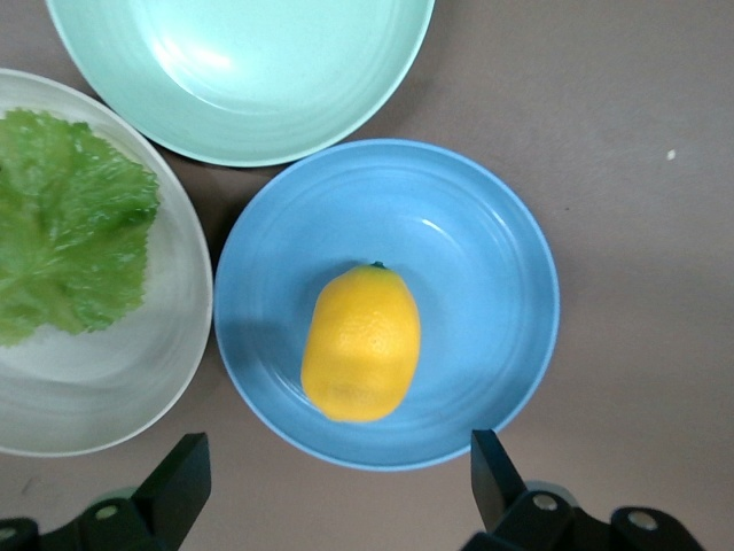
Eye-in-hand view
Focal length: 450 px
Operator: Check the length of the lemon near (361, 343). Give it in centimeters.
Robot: 8.2 cm
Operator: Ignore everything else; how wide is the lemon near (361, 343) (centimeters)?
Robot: 5.8 cm
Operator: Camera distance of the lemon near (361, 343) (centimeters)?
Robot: 21.6 cm
